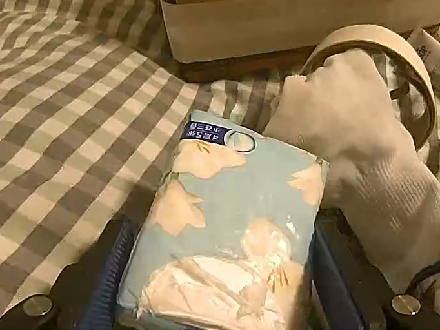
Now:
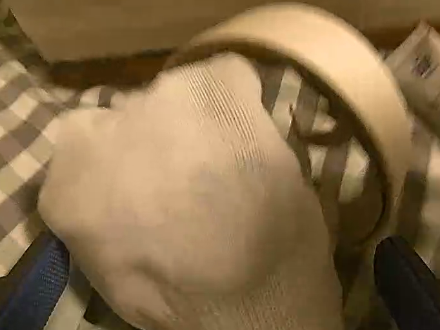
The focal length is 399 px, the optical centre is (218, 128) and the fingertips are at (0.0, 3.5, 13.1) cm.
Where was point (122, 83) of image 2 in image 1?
[236, 77]
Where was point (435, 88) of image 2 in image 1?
[431, 64]
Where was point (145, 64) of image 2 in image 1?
[249, 64]
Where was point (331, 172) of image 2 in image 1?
[402, 107]
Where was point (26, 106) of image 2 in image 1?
[188, 92]
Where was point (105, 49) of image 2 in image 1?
[229, 53]
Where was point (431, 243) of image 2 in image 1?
out of view
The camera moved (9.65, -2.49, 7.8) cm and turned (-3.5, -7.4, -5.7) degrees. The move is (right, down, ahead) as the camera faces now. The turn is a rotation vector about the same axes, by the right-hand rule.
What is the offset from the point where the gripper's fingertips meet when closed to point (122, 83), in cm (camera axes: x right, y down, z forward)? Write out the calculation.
Same point in image 1: (236, 77)
Lens distortion: small
Without the rotation = (236, 77) rotated by (3.5, 7.4, 5.7) degrees = (295, 56)
Disparity in x = 295 - 122 = 173 px
Pixels from centre = 295 - 218 = 77 px
Depth = (focal length * move right - pixels from centre * move ahead) / disparity = (399 * 9.65 - 77 * 7.8) / 173 = (3850.35 - 600.6) / 173 = 3249.75 / 173 = 18.8 cm
Right of the camera ~ -4.7 cm
Down from the camera ~ -2.2 cm
Offset = (right, down, depth) - fingertips = (-4.7, -2.2, 18.8) - (0.0, 3.5, 13.1) = (-4.7, -5.7, 5.7) cm
Between the fingers? no
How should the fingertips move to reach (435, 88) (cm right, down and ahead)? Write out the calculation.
Same point in image 1: (431, 64)
Lens distortion: too large to triangulate
Estimated depth ~ 14.8 cm
Right of the camera ~ 9.0 cm
Down from the camera ~ -1.7 cm
Offset = (right, down, depth) - fingertips = (9.0, -1.7, 14.8) - (0.0, 3.5, 13.1) = (9.0, -5.2, 1.7) cm
Between the fingers? no
